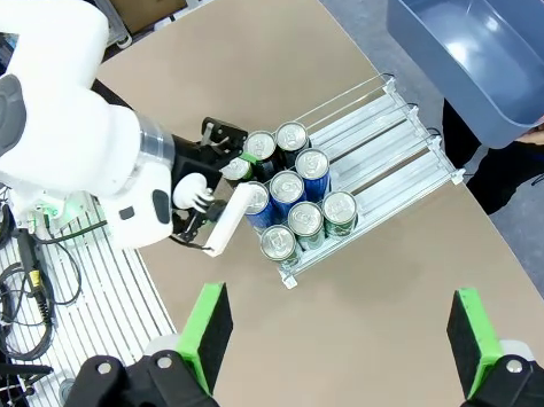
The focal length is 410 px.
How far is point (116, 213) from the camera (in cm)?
34.8
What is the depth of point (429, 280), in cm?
69.7
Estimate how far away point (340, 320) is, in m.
0.679
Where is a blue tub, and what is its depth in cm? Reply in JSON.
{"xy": [478, 30], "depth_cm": 59.1}
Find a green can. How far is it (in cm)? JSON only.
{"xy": [340, 204], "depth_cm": 60.1}
